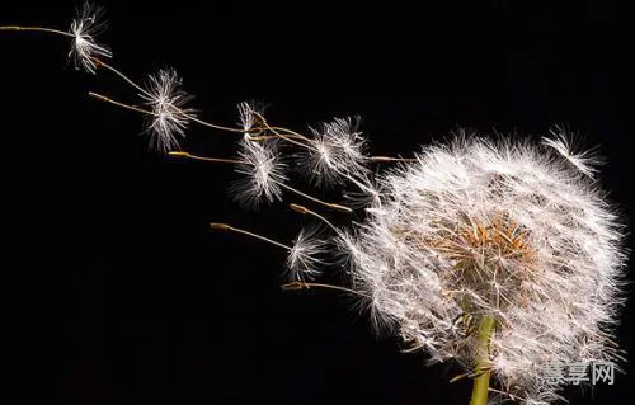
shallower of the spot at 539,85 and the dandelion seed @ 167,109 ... the dandelion seed @ 167,109
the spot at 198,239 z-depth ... 25.2 centimetres
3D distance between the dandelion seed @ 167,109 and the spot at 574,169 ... 6.5 centimetres
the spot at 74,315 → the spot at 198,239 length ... 2.8 centimetres
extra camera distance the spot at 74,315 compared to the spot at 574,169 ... 4.3 centimetres
